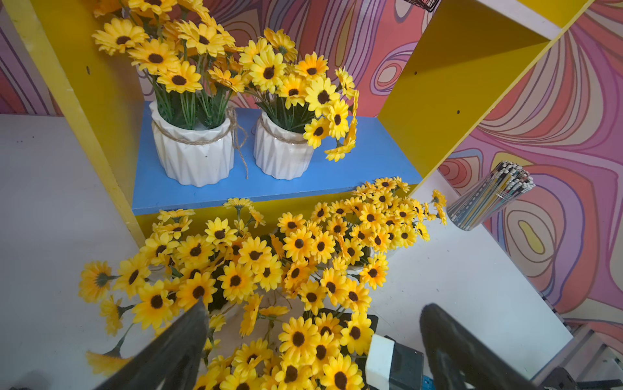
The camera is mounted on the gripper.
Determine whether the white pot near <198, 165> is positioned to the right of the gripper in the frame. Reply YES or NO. NO
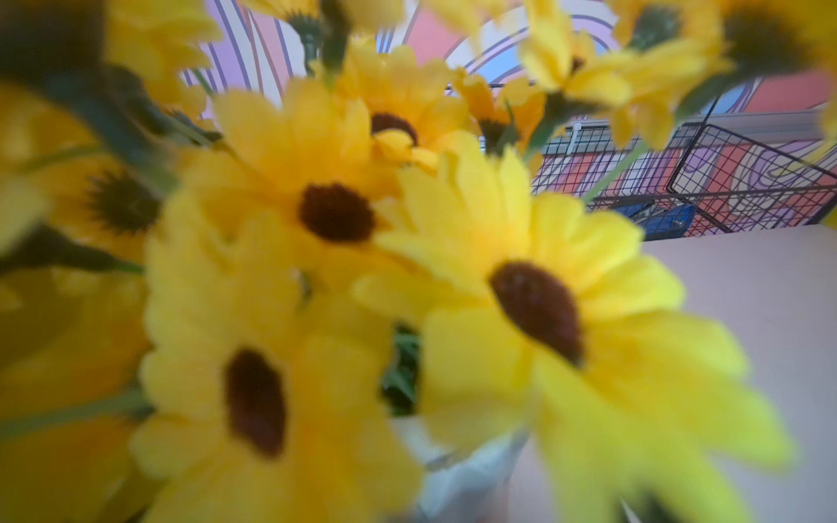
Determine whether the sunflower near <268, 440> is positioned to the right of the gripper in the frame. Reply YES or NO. NO
